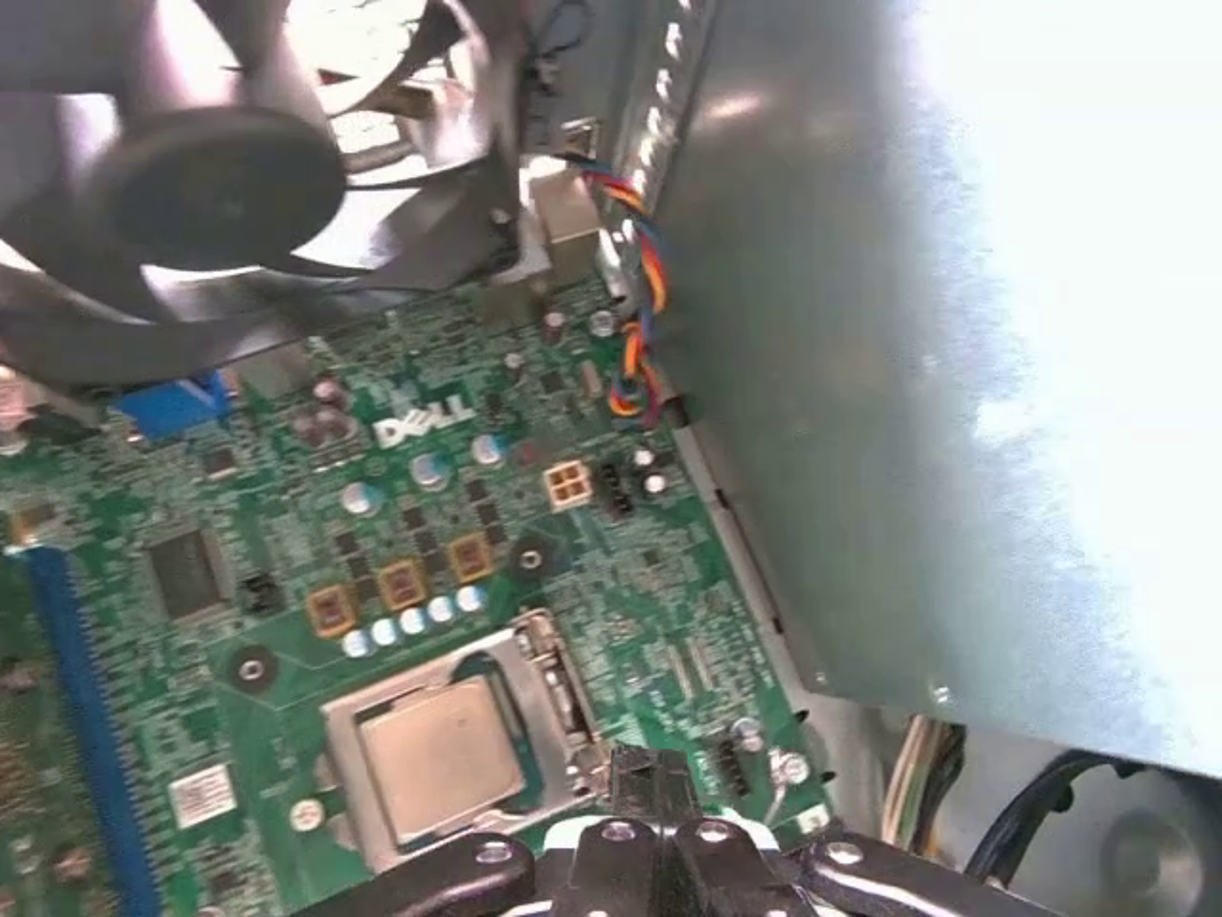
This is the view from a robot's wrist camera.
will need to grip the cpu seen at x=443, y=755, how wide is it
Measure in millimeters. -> 34 mm or so.
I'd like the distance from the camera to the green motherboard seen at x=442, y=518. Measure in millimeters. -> It's 203 mm away.
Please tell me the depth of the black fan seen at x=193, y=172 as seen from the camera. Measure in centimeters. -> I'd estimate 10.4 cm.
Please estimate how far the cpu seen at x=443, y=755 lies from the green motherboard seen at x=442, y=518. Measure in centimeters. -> Around 6.0 cm, point to point.
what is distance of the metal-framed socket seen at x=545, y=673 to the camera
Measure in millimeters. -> Estimated at 191 mm.
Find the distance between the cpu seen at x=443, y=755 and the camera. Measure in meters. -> That's 0.184 m.
